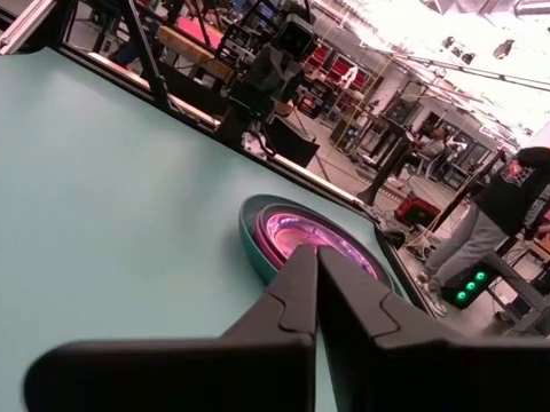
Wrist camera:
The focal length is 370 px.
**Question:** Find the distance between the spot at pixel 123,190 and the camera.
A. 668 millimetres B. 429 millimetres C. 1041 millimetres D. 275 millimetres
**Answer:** B. 429 millimetres

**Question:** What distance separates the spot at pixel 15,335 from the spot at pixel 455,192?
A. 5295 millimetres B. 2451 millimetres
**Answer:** A. 5295 millimetres

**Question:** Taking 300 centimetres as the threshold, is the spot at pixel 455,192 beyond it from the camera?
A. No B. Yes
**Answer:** B. Yes

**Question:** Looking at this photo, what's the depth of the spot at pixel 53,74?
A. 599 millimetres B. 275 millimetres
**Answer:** A. 599 millimetres

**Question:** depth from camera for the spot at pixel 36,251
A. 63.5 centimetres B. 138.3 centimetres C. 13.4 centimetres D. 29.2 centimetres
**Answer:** D. 29.2 centimetres

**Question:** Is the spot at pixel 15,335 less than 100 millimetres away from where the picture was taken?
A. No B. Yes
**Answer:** A. No

